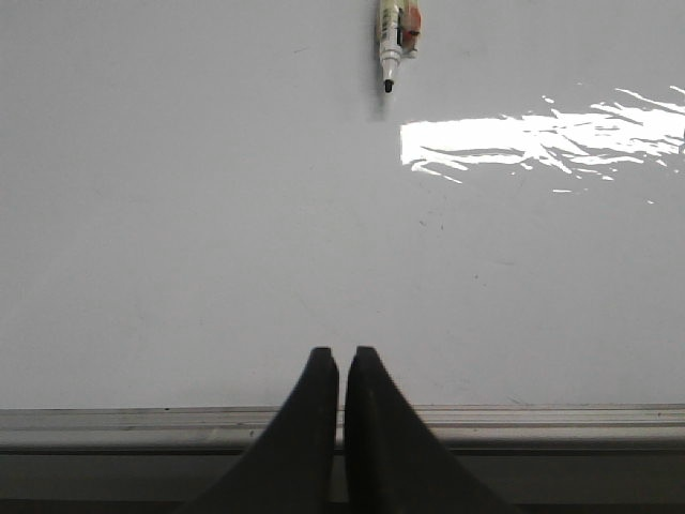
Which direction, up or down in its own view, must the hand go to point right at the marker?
up
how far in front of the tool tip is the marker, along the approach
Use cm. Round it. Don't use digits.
twenty-six centimetres
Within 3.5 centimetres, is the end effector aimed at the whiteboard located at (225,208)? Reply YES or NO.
NO
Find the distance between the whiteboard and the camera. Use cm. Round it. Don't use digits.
thirty-three centimetres
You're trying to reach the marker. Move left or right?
right
